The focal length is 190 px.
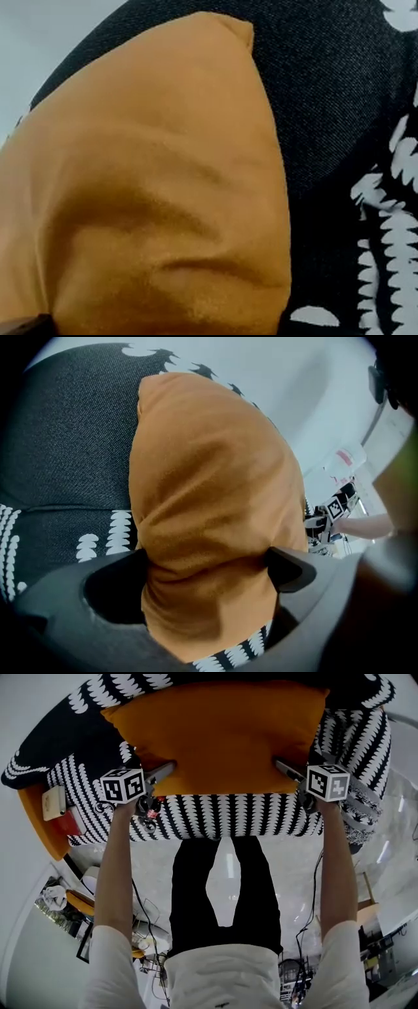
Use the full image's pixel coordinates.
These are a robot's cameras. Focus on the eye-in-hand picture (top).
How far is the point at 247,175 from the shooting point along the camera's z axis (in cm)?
9.8

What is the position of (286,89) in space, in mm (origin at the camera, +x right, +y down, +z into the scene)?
(67, -67, 170)

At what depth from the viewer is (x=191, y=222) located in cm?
7.9

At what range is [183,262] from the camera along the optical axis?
0.069m

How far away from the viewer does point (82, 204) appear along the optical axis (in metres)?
0.083

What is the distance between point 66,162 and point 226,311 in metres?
0.115

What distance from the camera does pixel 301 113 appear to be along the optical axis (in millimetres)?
176

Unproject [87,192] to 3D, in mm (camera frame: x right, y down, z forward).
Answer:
(-62, 10, 85)

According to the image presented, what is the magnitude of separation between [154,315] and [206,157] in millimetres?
77

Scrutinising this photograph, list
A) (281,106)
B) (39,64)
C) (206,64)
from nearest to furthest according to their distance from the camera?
(206,64) → (281,106) → (39,64)

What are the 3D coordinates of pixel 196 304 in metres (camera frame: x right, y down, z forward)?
(-0.003, 0.053, 0.063)

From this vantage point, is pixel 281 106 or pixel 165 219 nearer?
pixel 165 219

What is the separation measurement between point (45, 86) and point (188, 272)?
1.058 ft

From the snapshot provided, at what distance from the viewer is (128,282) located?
0.216 feet

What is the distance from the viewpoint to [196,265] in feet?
0.229

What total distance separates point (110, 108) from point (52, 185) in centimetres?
5.8

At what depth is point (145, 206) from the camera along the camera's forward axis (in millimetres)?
82

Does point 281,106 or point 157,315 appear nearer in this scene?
point 157,315

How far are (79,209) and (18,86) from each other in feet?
1.178

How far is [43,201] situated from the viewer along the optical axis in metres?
0.085

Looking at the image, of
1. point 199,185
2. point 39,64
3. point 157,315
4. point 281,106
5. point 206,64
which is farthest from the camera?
point 39,64

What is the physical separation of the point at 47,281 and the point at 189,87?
0.139 meters
